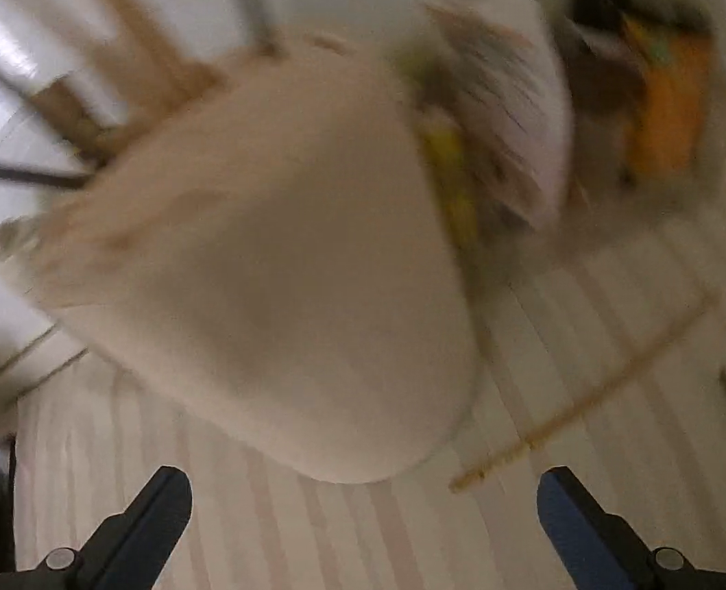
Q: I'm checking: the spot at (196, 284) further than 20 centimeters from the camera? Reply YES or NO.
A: NO.
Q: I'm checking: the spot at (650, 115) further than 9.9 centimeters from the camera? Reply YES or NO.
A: YES.
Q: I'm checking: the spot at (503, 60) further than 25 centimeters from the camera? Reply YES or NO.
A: NO.
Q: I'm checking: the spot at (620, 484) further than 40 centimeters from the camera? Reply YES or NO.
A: NO.
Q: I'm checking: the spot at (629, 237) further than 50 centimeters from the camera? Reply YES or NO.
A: NO.
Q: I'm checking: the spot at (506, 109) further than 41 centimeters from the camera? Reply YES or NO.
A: NO.
